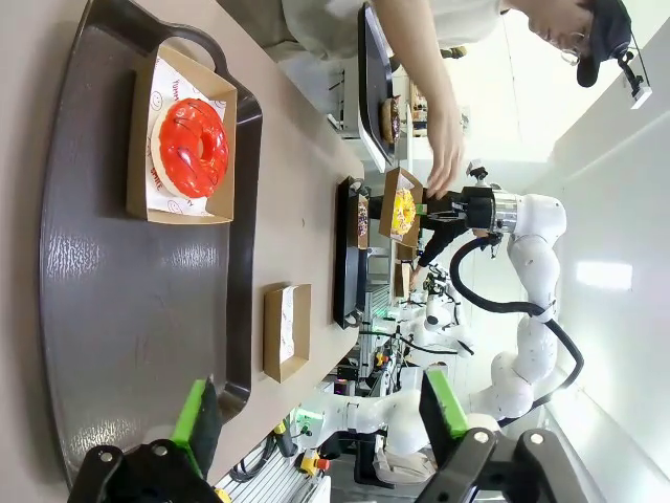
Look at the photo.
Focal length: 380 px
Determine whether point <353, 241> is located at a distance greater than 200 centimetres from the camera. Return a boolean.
False
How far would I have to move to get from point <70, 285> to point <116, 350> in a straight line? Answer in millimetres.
Approximately 75 millimetres.
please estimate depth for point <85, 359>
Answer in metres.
Approximately 0.246 metres.
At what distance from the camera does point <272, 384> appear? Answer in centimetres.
Approximately 61.0 centimetres.
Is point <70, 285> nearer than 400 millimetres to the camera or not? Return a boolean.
True
